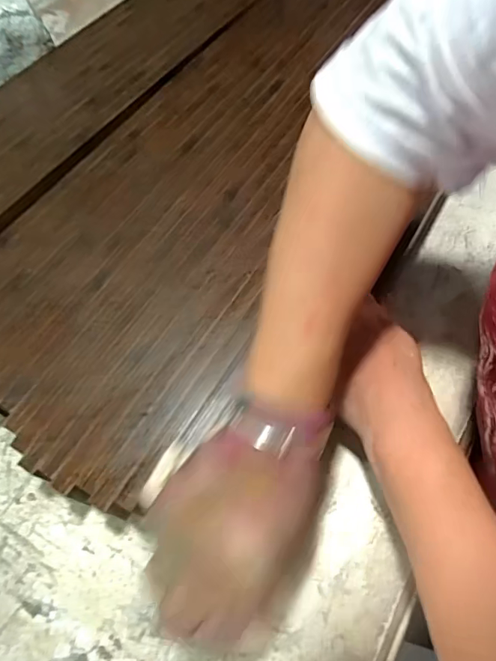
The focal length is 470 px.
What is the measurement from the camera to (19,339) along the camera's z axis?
0.398 m

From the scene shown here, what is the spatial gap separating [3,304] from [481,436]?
15.50 inches

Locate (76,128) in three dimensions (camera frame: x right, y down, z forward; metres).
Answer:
(-0.185, -0.222, 0.524)

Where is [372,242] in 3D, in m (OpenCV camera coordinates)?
(0.071, -0.050, 0.257)

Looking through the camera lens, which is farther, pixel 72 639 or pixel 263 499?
pixel 72 639

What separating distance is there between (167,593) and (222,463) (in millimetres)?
70

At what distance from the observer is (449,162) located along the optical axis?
0.250 meters

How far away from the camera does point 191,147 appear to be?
495mm

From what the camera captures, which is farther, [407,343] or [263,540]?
[407,343]

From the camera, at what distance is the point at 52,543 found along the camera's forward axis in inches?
14.40

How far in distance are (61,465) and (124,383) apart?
6.9cm

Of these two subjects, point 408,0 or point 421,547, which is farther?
point 421,547

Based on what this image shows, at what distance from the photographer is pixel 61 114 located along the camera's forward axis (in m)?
0.546

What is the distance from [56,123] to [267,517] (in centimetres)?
48.7

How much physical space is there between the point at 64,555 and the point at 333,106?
1.166 ft

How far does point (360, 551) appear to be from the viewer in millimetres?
336

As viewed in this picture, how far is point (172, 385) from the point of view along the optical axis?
364 millimetres

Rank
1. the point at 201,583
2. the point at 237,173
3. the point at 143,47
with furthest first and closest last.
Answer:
the point at 143,47 > the point at 237,173 > the point at 201,583

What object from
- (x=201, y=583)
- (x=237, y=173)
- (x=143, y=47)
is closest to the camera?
(x=201, y=583)

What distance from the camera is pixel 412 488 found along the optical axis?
280 millimetres

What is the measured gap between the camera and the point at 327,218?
10.06 inches

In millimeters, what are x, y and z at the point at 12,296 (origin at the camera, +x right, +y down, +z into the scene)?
(-199, -30, 419)
